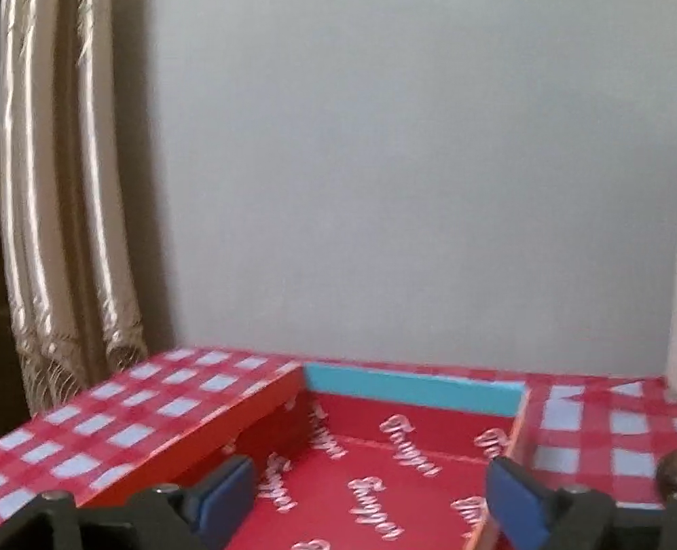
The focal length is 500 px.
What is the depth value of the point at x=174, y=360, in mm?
582
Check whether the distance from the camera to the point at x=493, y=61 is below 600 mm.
yep
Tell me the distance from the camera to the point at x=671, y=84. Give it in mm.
401
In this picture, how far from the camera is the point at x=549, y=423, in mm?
354
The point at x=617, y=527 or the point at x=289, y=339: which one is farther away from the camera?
point at x=289, y=339
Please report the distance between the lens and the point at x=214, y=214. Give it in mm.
655
